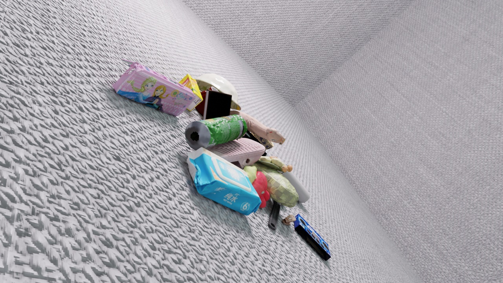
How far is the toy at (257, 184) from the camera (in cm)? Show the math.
Edge pixels: (246, 166), (264, 207)
Real size parallel to the image plane ≈ 12.6 cm
Size in the image = √((264 − 246)² + (207 − 166)²) = 45 px
Focal length ≈ 360 px
Distance from the camera = focal length × real size / size in the image = 360 × 12.6 / 45 = 100.8 cm
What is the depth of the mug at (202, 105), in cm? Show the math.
Edge pixels: (213, 86), (197, 111)
Real size parallel to the image plane ≈ 9.7 cm
Size in the image = √((213 − 197)² + (111 − 86)²) = 30 px
Distance from the camera = focal length × real size / size in the image = 360 × 9.7 / 30 = 116.4 cm
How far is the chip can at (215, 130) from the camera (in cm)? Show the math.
Edge pixels: (185, 137), (246, 126)
Real size parallel to the image plane ≈ 16.2 cm
Size in the image = √((246 − 185)² + (137 − 126)²) = 62 px
Distance from the camera = focal length × real size / size in the image = 360 × 16.2 / 62 = 94.1 cm
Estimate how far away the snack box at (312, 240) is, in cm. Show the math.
Edge pixels: (295, 220), (330, 256)
Real size parallel to the image plane ≈ 16.5 cm
Size in the image = √((330 − 295)² + (256 − 220)²) = 50 px
Distance from the camera = focal length × real size / size in the image = 360 × 16.5 / 50 = 118.8 cm
